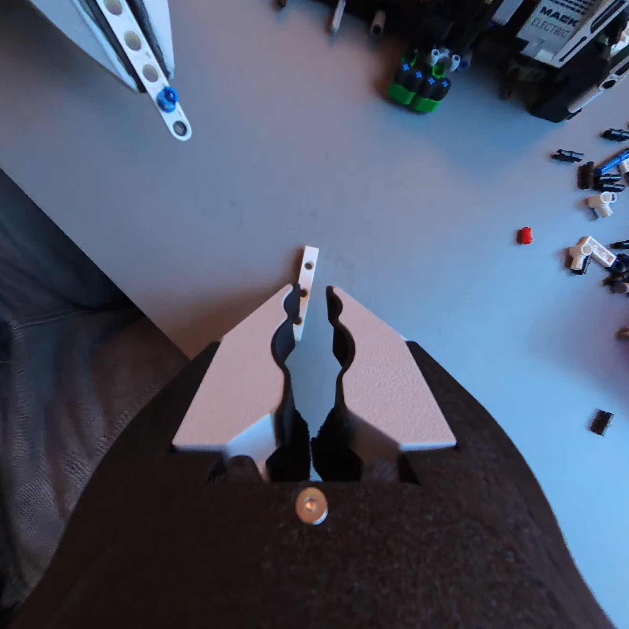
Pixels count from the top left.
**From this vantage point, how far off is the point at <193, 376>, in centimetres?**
8

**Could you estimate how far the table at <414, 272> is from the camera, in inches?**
7

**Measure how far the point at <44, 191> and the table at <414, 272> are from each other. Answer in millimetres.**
214

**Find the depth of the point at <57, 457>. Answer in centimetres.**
24

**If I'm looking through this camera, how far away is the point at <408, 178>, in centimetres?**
17

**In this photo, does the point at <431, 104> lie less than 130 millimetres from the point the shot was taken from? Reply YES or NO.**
NO.

